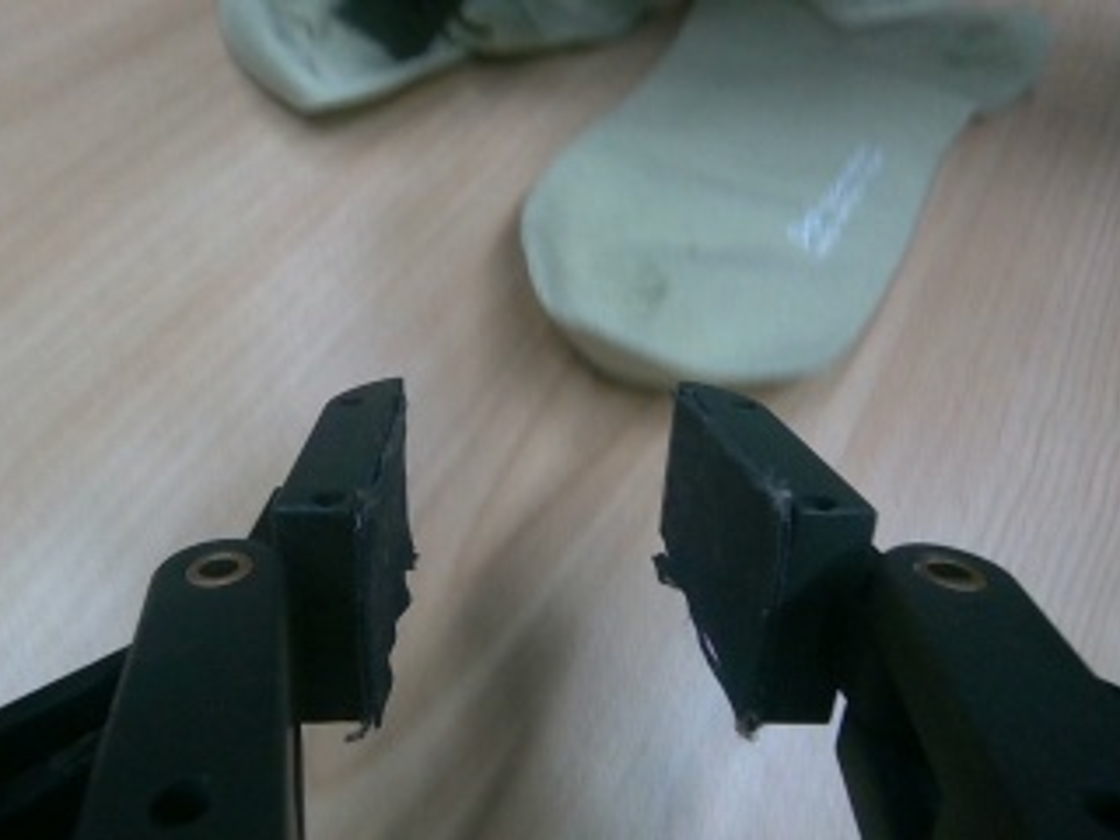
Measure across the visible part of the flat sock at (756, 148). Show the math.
Physical size: about 8.0 cm
Endpoints: (648, 74), (905, 249)
Size in pixels = sqrt((905 - 648)^2 + (249 - 74)^2) = 311 px
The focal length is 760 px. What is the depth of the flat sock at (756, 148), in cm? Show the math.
Depth = focal length * physical size / size in pixels = 760 * 8.0 / 311 = 19.5 cm
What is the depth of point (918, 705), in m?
0.060
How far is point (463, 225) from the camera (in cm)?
17.4
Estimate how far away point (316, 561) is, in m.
0.074
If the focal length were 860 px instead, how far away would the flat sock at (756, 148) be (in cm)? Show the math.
Depth = focal length * physical size / size in pixels = 860 * 8.0 / 311 = 22.1 cm
